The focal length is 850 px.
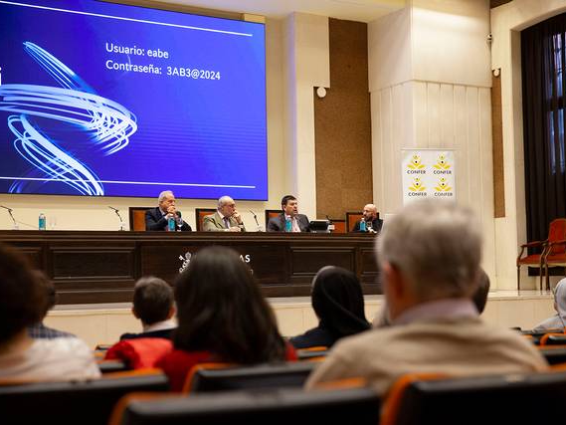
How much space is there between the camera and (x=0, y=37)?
981cm

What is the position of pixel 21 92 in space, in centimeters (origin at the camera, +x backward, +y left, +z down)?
(-994, 305, -140)

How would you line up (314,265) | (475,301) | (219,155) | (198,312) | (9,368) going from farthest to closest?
(219,155), (314,265), (475,301), (198,312), (9,368)

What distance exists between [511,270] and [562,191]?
1310mm

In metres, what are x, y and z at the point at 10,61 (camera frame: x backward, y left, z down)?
(-9.84, 3.14, -1.74)

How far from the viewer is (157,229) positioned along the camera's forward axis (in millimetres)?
8109

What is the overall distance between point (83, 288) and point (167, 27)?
4.61 meters

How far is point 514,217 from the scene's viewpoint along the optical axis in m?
11.8

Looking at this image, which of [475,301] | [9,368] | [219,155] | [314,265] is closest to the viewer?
[9,368]

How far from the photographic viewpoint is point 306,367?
1627 mm

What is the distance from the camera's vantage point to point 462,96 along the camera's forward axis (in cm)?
1200

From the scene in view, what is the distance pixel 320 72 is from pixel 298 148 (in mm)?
1166

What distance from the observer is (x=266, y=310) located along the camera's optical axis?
2.11 meters

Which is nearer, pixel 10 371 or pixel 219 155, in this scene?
pixel 10 371

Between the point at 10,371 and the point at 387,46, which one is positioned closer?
the point at 10,371

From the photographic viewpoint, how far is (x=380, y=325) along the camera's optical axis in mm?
2651

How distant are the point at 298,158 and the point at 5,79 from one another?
3939 millimetres

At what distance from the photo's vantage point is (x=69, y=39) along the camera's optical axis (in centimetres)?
1024

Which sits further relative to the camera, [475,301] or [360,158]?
[360,158]

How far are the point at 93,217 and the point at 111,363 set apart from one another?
27.6 feet

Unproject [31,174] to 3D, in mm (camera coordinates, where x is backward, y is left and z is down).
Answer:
(-9896, 2918, -438)

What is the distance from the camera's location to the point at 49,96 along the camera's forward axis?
10.1 meters

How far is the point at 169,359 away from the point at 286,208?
717cm
